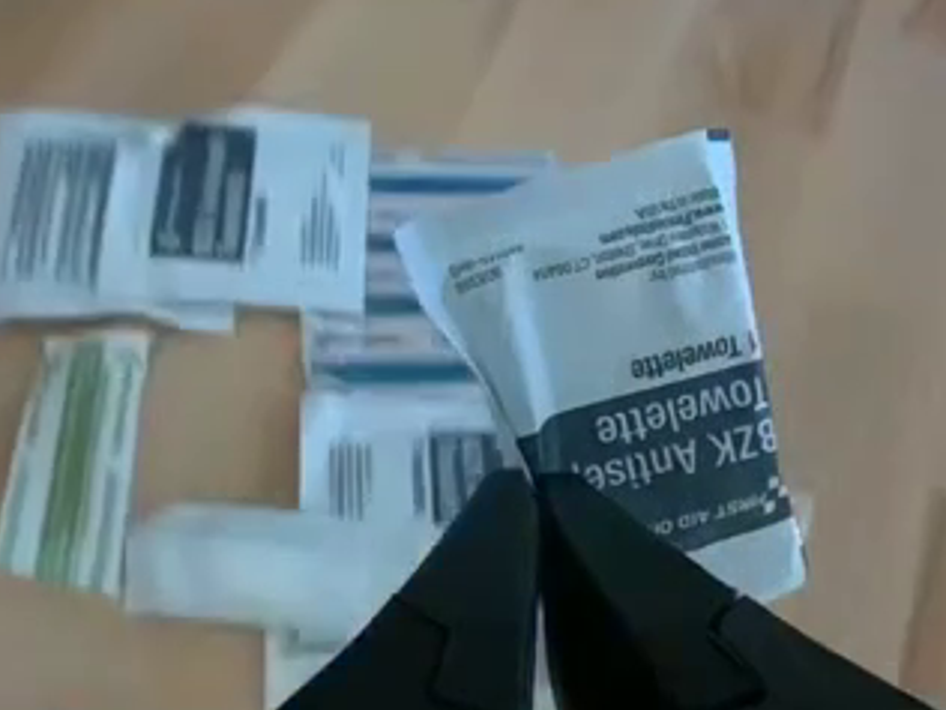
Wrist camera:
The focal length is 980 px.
Suppose you tipped the photo onto its side so its top edge faced right. Which of the white towelette packet seen at (633, 340) or the greenish striped strip would sit nearer the right edge?
Answer:
the white towelette packet
Say the greenish striped strip is blown rightward. Does it drift toward the edge or the middle of the image?
Answer:
the middle
If a sheet were pulled sideways across the picture so it covered the white towelette packet seen at (633, 340) before the greenish striped strip, which side would it come from, left or right?
Answer:
right
If the image were displayed upside down on a monitor, which of the greenish striped strip or the white towelette packet seen at (633, 340) would a viewer see further down the screen?
Answer:
the white towelette packet
Towing the white towelette packet seen at (633, 340) and the greenish striped strip away from the lens together, is the white towelette packet seen at (633, 340) the trailing one?
Answer:
yes
Suppose someone pokes the white towelette packet seen at (633, 340) so it slides right in the picture; does it go away from the centre or toward the centre of the frame?
Answer:
away from the centre
